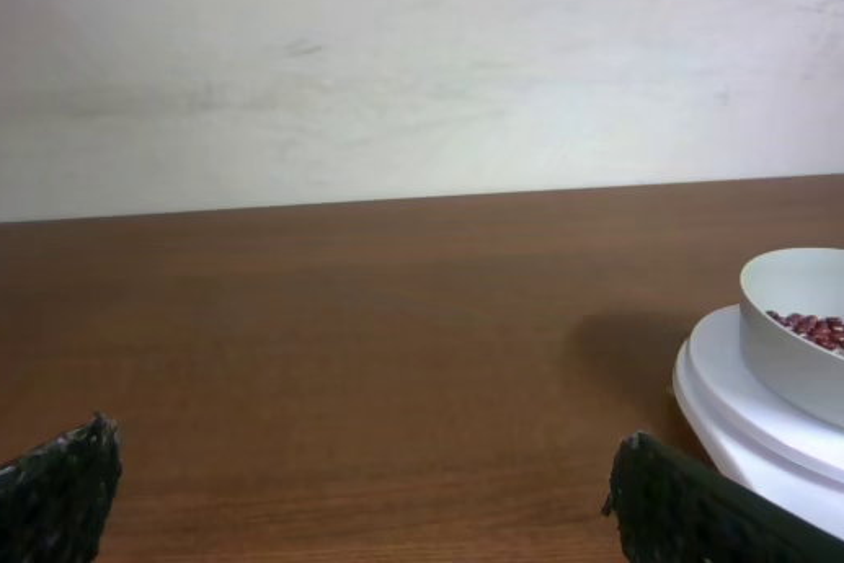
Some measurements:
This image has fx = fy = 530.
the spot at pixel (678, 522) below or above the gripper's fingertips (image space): below
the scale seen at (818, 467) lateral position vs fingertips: right: 209 mm
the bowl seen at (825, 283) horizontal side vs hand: right
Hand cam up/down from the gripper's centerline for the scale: down
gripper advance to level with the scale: 110 mm
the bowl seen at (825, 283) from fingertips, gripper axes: right: 270 mm / down: 73 mm / forward: 208 mm
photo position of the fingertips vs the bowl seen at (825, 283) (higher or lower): lower
